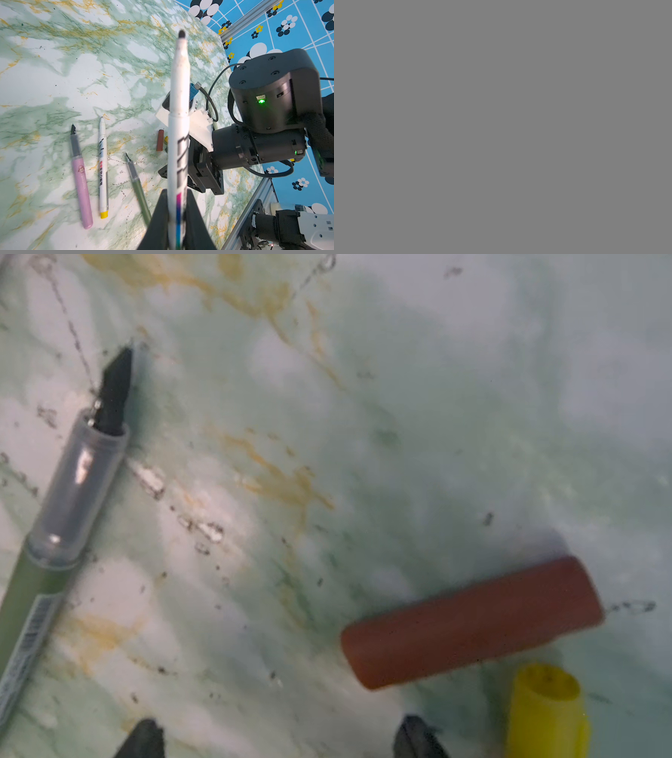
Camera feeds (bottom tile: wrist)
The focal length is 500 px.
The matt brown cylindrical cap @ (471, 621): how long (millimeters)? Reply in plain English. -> Probably 43 mm.
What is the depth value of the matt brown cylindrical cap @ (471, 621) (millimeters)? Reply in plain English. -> Its depth is about 88 mm.
